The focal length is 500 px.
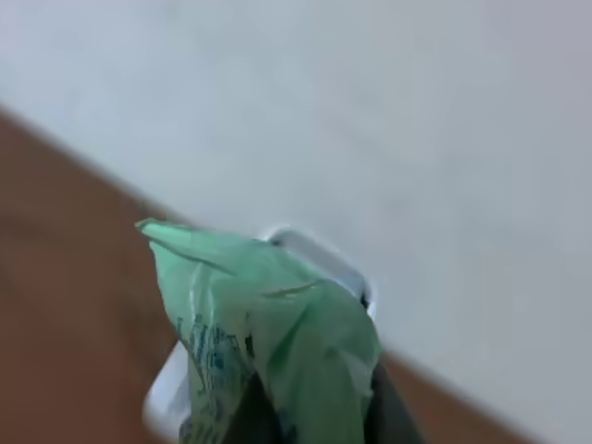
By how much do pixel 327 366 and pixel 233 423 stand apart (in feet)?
0.062

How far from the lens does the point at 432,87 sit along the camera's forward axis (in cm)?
28.4

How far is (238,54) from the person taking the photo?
0.312 metres

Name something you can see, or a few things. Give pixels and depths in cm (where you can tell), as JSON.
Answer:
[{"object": "crumpled green packet", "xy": [278, 333], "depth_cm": 8.9}, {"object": "scanner", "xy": [168, 395]}]

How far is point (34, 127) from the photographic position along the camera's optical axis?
1.290ft

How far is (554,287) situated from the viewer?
0.319 m

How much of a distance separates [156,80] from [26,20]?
0.333 ft

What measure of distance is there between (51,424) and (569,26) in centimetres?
33.3

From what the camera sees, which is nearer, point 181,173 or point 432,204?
point 432,204

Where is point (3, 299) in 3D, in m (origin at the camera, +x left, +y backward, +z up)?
(0.169, -0.293, -0.045)

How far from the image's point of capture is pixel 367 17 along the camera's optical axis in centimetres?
27.7

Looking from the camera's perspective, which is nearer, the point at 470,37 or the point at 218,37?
the point at 470,37

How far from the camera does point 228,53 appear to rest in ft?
1.029

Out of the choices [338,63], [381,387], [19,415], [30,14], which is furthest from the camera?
[30,14]

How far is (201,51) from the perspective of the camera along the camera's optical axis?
1.046ft

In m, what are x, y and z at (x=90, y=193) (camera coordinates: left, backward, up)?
(0.154, -0.378, 0.021)

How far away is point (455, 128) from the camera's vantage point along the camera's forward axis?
0.291 metres

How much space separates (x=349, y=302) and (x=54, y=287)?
0.270m
